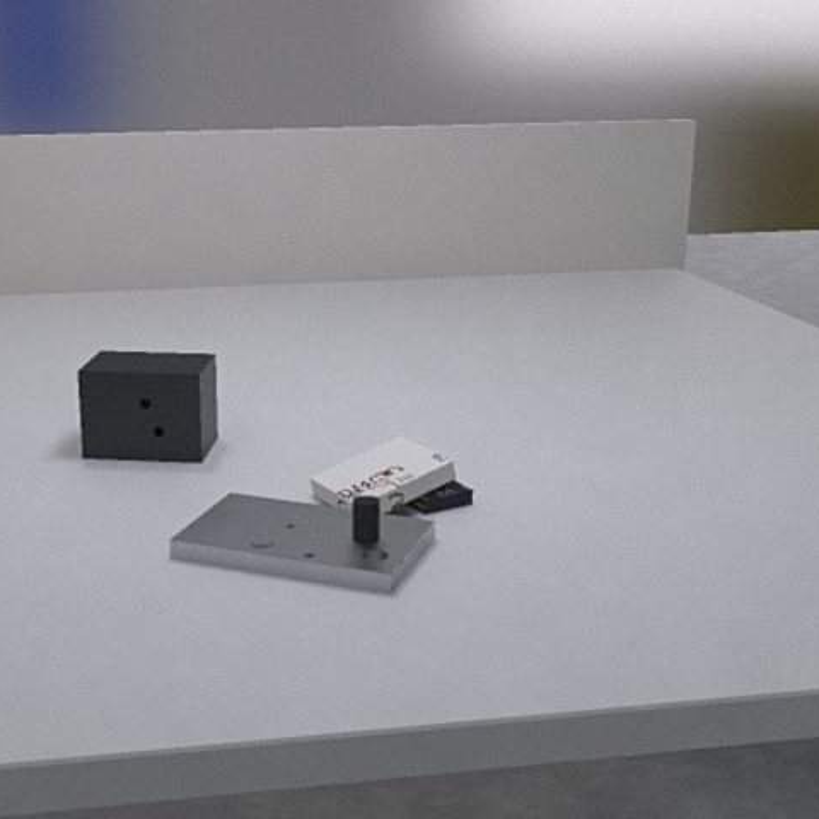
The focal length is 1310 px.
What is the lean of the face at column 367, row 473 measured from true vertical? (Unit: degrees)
76
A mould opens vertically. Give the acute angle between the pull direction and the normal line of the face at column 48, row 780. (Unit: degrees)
90
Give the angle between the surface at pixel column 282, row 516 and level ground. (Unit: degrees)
0
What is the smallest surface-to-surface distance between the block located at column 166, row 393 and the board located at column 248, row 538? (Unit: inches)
4.2
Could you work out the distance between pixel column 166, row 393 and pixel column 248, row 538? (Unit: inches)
8.4
